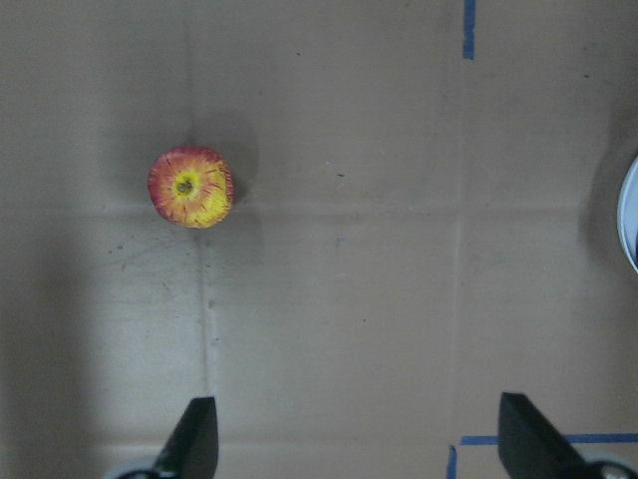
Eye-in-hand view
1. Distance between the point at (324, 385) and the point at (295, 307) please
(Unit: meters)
Around 0.086 m.
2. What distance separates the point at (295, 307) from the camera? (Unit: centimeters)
Around 44.7 cm.
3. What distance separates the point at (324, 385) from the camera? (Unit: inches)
Around 18.1 in.
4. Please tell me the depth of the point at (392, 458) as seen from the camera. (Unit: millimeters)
Around 474 mm.
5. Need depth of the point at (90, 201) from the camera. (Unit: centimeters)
Around 42.7 cm.
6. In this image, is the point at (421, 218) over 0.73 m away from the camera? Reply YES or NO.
NO.
